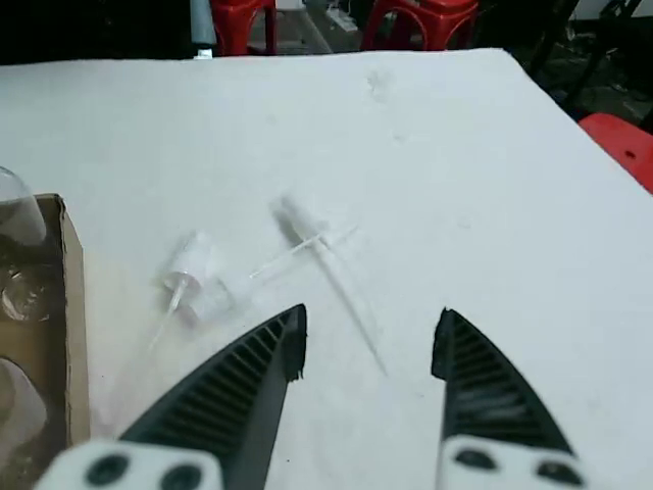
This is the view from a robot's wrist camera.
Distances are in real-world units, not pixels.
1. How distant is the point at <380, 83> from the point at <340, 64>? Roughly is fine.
It comes to 46 millimeters.
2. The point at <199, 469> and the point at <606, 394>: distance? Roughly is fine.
298 millimeters or so.
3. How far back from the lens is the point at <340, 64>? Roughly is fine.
Close to 471 millimeters.
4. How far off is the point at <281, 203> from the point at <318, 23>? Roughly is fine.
About 1867 millimeters, straight-line.
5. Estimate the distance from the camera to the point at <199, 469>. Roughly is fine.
Roughly 72 millimeters from the viewpoint.
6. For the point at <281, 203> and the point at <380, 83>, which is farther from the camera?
The farther one is the point at <380, 83>.
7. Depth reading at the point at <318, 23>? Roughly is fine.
Its depth is about 1969 millimeters.
